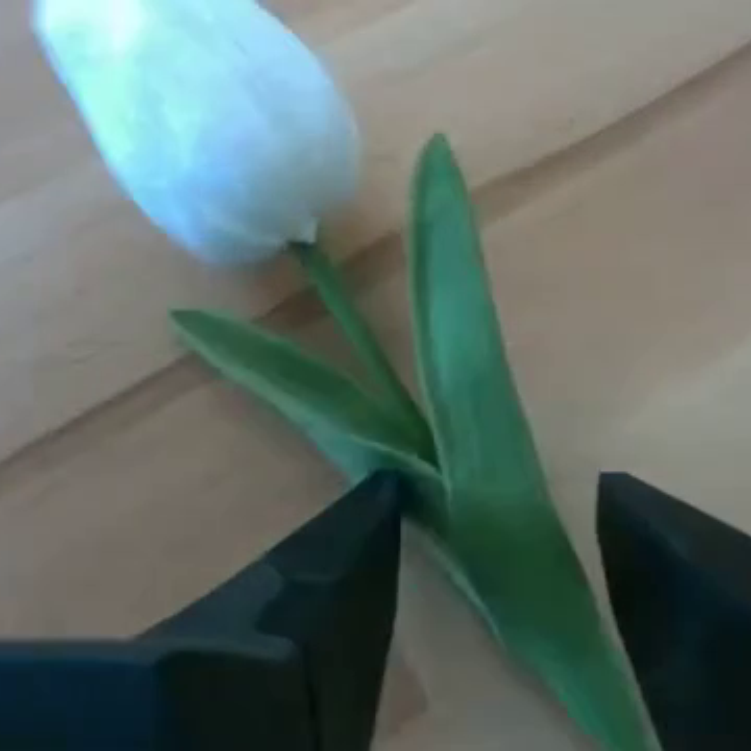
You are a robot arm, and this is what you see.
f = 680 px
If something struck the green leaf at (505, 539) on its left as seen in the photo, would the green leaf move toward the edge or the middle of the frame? The edge
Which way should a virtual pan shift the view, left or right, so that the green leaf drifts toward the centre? Right
